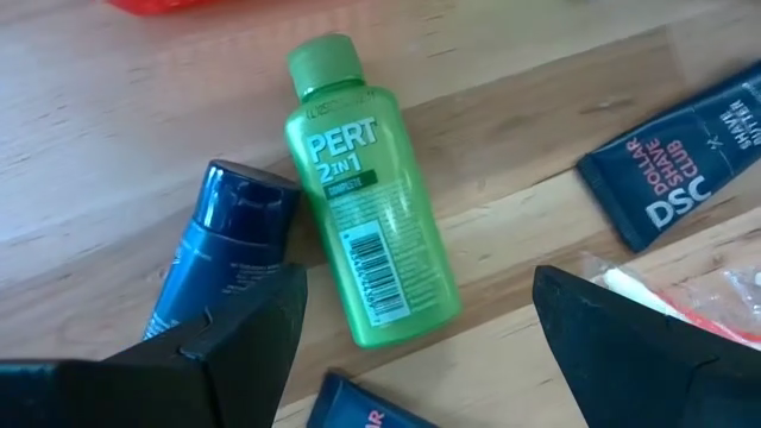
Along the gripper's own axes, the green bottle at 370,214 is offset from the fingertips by 1.4 centimetres to the left, 1.7 centimetres up and 1.1 centimetres forward.
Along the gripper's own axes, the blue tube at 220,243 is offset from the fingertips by 5.5 centimetres to the left, 1.2 centimetres up and 0.1 centimetres forward.
